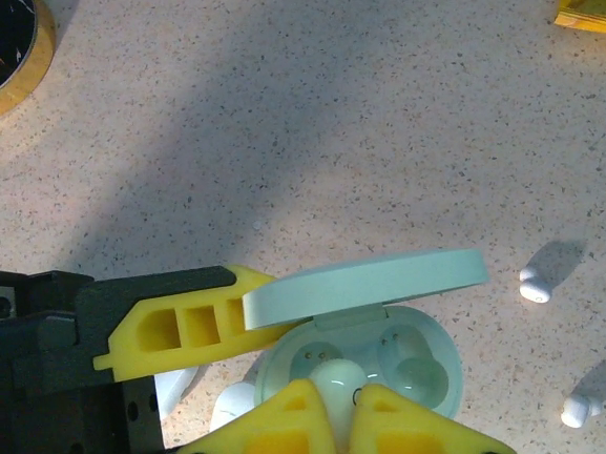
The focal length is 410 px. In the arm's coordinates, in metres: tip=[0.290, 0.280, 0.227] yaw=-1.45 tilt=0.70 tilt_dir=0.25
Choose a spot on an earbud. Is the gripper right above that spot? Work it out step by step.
Earbud: pixel (336, 382)
Spot straight below the gripper: (374, 372)
Error right in the image ≈ -0.001 m
Error up in the image ≈ 0.006 m (as if seen from straight overhead; perspective puts the point's pixel below the landing spot)
Image right, in the arm's axes = (cos(yaw), sin(yaw)) = (cos(-1.45), sin(-1.45)) = (0.121, -0.993)
Image up, in the arm's axes = (-sin(yaw), cos(yaw)) = (0.993, 0.121)
Move = error right · image right + error up · image up = -0.001 · (0.121, -0.993) + 0.006 · (0.993, 0.121) = (0.006, 0.002) m
Goal = tip + move = (0.290, 0.280) + (0.006, 0.002) = (0.296, 0.282) m
Distance to move = √(0.006² + 0.002²) = 0.006 m
Lined up (within 0.02 m)? 0.006 < 0.02, so yes
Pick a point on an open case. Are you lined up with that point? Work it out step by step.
Open case: pixel (429, 368)
Spot straight below the gripper: (374, 372)
Error right in the image ≈ 0.021 m
Error up in the image ≈ 0.009 m
Image right, in the arm's axes = (cos(yaw), sin(yaw)) = (cos(-1.45), sin(-1.45)) = (0.121, -0.993)
Image up, in the arm's axes = (-sin(yaw), cos(yaw)) = (0.993, 0.121)
Move = error right · image right + error up · image up = 0.021 · (0.121, -0.993) + 0.009 · (0.993, 0.121) = (0.011, -0.020) m
Goal = tip + move = (0.290, 0.280) + (0.011, -0.020) = (0.301, 0.260) m
Distance to move = √(0.011² + (-0.020)²) = 0.023 m
Lined up (within 0.02 m)? 0.023 ≥ 0.02, so no
